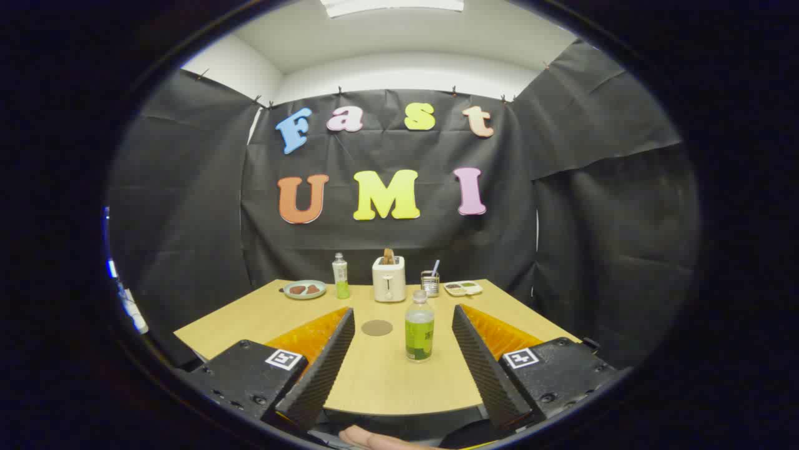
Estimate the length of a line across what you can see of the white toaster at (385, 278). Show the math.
Real span: about 12.0 cm
Endpoints: (373, 279), (405, 278)
Apparent span = sqrt((405 - 373)^2 + (279 - 278)^2) = 32 px
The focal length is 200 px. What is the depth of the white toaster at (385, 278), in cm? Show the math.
Distance = focal length * real span / apparent span = 200 * 12.0 / 32 = 75.0 cm
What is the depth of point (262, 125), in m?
0.968
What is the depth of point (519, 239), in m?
1.012
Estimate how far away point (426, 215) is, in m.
1.021
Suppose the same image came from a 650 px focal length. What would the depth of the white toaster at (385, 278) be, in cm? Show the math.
Distance = focal length * real span / apparent span = 650 * 12.0 / 32 = 243.8 cm
